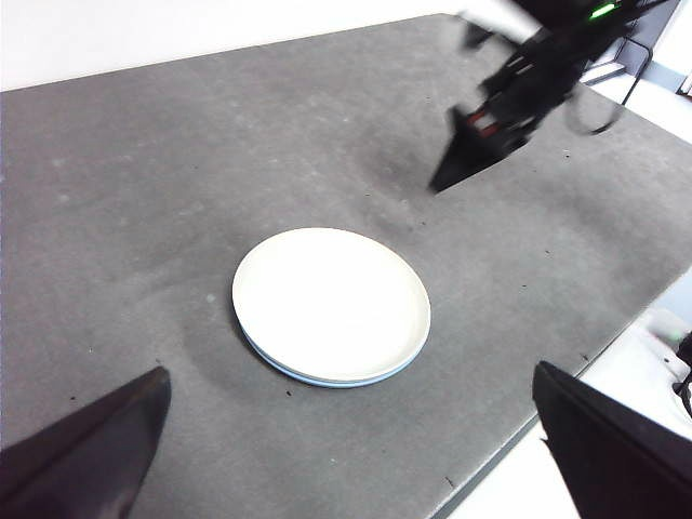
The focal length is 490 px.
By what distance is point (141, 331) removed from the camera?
0.471 m

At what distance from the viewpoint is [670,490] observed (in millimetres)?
75

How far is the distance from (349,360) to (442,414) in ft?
0.329

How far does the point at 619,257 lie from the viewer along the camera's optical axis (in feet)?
2.158

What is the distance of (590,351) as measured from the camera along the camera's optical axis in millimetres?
539

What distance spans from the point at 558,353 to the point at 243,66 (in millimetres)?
685

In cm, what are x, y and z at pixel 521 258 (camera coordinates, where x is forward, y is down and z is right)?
(62.5, -0.1, 21.3)

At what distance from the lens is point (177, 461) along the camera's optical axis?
39.4 centimetres

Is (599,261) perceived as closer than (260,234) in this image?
No

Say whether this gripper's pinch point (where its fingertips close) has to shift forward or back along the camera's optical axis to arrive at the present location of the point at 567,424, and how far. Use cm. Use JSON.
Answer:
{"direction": "back", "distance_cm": 2.0}

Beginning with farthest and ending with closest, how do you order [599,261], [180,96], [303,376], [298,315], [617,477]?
1. [180,96]
2. [599,261]
3. [298,315]
4. [303,376]
5. [617,477]

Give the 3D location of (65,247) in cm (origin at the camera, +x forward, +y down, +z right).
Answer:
(52.8, -1.4, -30.9)

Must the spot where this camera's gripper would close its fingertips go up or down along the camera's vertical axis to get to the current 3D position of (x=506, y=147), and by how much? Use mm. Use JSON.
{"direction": "up", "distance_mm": 143}

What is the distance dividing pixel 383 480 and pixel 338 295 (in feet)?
0.627

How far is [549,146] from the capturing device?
83.1 centimetres

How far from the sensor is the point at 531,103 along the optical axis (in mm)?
463

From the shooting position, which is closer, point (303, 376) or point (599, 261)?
point (303, 376)

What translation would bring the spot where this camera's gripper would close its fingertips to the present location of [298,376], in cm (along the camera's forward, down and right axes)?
(33.4, 7.9, -5.3)

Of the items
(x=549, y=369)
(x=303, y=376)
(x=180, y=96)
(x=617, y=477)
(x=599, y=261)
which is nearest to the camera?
(x=617, y=477)

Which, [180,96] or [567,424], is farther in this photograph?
[180,96]

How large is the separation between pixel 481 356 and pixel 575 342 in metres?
0.116

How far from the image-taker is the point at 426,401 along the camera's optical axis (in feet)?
1.532

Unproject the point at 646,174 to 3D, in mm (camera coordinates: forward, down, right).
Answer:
(818, -142, 483)

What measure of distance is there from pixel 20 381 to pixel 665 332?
662mm

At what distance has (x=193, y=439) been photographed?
408mm

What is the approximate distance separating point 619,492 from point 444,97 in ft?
2.893

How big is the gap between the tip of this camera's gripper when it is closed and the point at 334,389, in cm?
35.1
